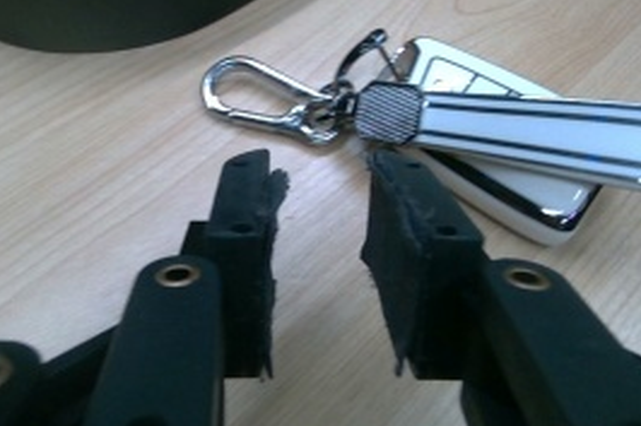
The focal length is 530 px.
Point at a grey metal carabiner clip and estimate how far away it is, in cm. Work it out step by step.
Pixel: (309, 121)
Edges: (204, 75), (337, 131)
Apparent size = √((337 − 204)² + (131 − 75)²) = 144 px
Actual size ≈ 4.5 cm
Depth = focal length × actual size / apparent size = 530 × 4.5 / 144 = 16.6 cm
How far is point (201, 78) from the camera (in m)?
0.17
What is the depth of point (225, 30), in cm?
18.4
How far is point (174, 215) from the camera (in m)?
0.14
